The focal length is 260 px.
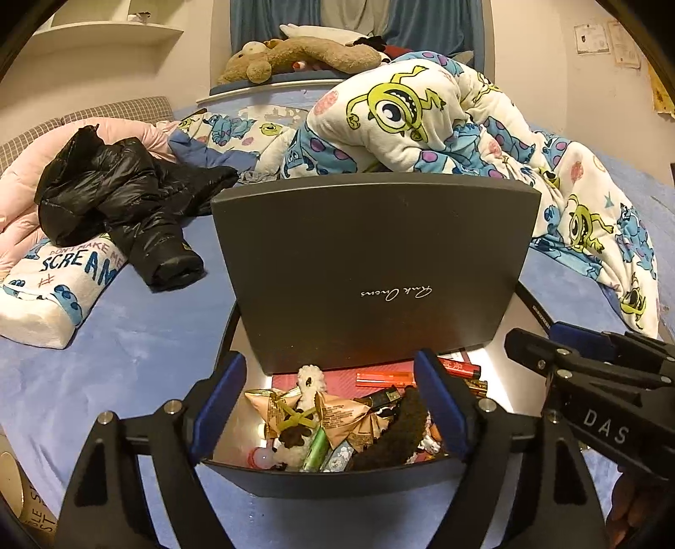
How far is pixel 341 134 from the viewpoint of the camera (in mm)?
522

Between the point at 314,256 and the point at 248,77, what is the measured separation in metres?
1.228

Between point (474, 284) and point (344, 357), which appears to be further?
point (344, 357)

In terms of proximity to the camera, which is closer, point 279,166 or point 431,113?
point 431,113

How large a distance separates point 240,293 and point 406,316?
16.4 centimetres

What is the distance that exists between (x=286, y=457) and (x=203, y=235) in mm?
605

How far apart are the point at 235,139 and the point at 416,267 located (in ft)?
3.902

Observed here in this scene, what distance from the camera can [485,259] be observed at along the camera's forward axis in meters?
0.223

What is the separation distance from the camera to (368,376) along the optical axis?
0.936 feet

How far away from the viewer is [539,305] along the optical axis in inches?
8.36

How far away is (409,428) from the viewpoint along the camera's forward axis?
0.627 ft

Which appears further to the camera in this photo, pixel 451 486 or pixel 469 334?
pixel 469 334

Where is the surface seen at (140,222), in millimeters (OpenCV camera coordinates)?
(-440, -139, 470)

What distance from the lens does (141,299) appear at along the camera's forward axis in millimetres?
412

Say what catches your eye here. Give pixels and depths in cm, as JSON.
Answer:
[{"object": "open grey box", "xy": [329, 479], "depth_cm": 12.0}]

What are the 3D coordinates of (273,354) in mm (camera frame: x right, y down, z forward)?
(-64, 79, 274)

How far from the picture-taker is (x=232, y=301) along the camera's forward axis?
415 mm

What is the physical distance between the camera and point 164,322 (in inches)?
14.34
